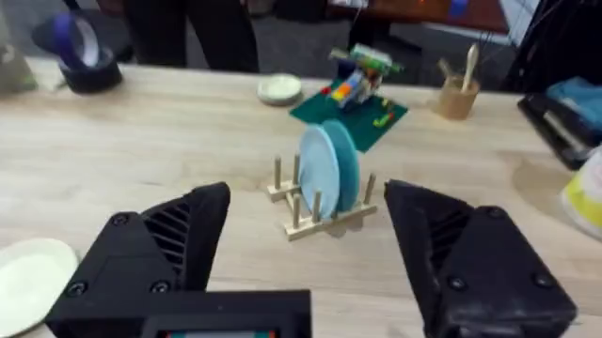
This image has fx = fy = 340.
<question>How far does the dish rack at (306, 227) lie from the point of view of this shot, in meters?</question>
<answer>Roughly 0.425 meters.</answer>
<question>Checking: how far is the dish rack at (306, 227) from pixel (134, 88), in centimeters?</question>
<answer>approx 46.0 centimeters</answer>
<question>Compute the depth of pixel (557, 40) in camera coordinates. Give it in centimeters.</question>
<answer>178.4 centimeters.</answer>
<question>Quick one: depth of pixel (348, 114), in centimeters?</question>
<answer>About 62.1 centimeters from the camera.</answer>
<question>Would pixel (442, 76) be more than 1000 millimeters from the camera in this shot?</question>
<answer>Yes</answer>
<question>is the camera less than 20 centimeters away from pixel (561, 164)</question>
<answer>No</answer>
